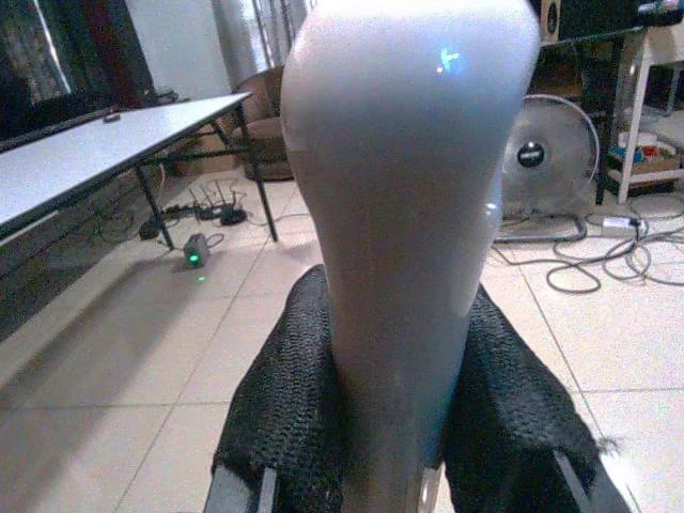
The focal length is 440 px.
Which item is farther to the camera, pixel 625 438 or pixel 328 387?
pixel 625 438

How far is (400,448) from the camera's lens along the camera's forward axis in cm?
6.6

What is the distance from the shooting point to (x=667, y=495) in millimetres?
795

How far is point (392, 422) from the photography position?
63 mm

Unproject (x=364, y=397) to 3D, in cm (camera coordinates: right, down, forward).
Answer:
(0.3, 2.0, 6.2)

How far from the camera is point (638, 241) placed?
1.430m

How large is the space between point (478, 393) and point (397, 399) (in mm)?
12

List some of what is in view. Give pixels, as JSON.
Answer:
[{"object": "broom handle", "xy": [413, 223]}]

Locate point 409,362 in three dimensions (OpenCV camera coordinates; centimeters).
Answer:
(0.9, 1.4, 5.7)

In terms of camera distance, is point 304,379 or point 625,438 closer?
point 304,379

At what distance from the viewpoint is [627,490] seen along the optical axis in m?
0.807

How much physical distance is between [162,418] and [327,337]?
3.964 feet

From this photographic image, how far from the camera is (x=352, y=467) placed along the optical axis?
0.236 ft

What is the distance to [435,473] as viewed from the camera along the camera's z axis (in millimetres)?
74

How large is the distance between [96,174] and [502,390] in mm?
954

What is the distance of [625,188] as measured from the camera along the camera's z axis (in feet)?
5.242
